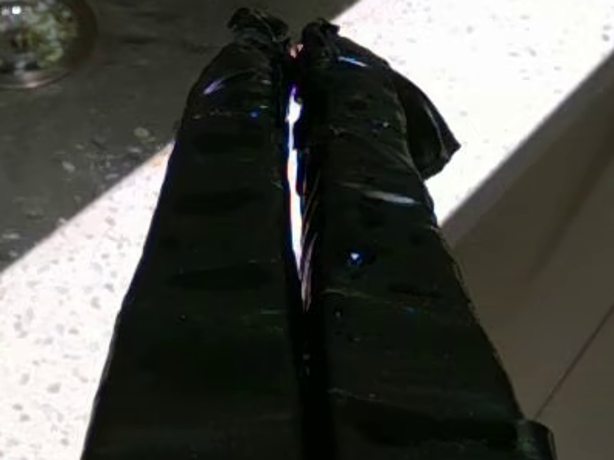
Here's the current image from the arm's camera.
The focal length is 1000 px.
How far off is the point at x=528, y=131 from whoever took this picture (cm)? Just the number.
42.5

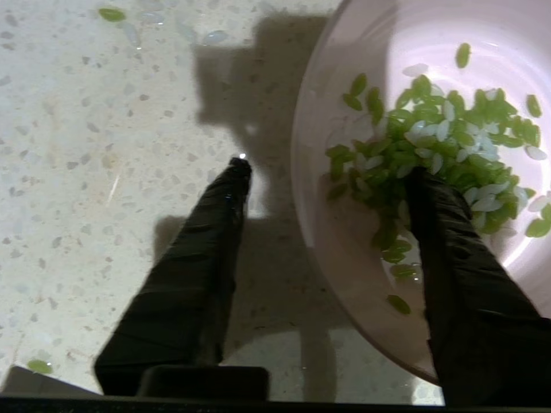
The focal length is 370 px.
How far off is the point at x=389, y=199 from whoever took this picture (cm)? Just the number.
14.5

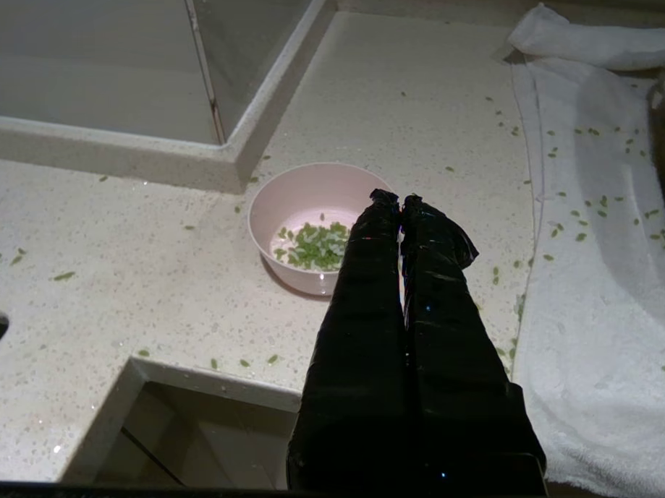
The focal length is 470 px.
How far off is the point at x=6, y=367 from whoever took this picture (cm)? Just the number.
33.6

